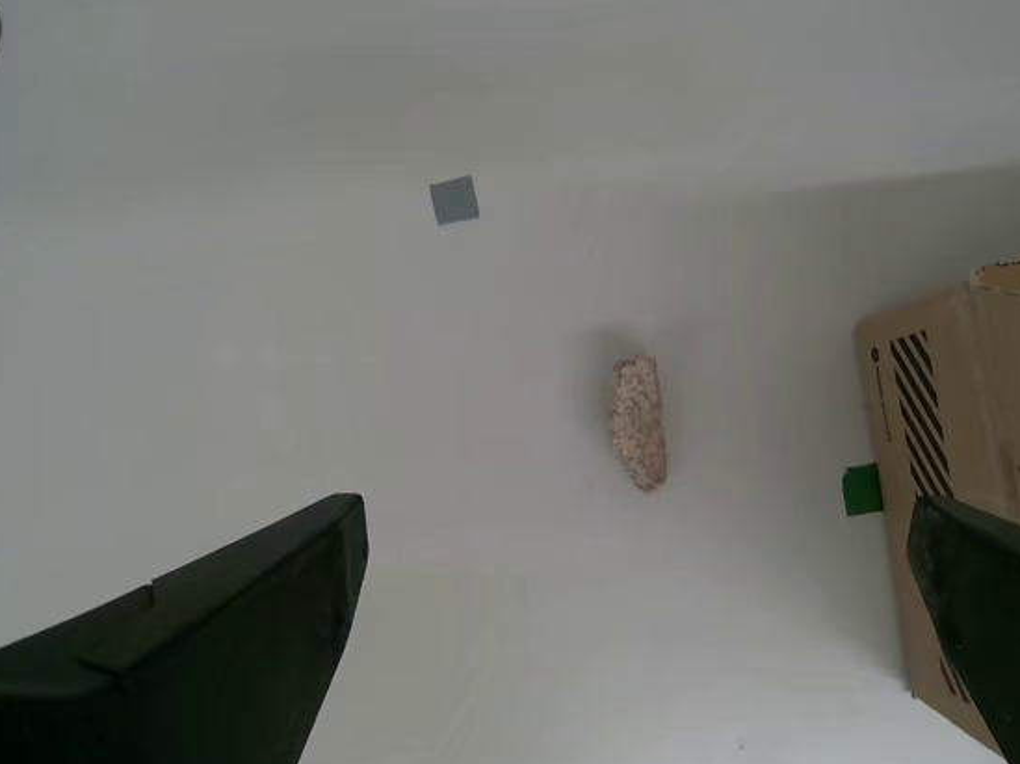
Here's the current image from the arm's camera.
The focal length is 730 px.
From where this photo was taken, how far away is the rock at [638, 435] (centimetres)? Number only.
35.3
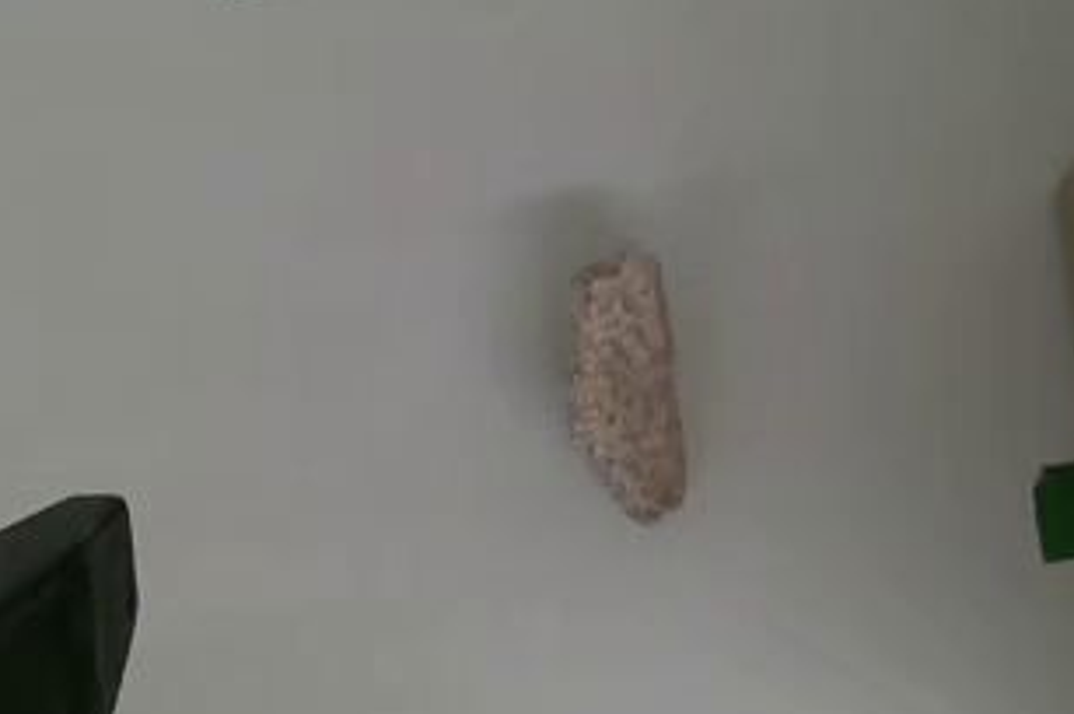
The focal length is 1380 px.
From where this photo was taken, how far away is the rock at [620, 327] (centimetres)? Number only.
33.1
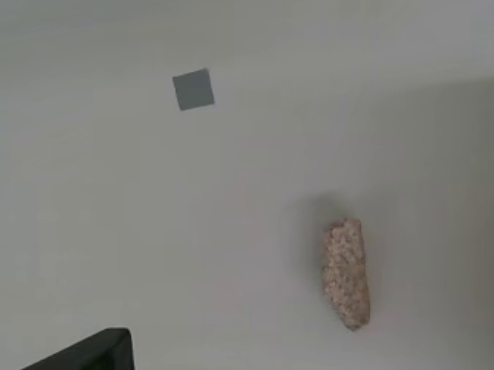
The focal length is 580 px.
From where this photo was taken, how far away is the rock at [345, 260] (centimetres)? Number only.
33.7
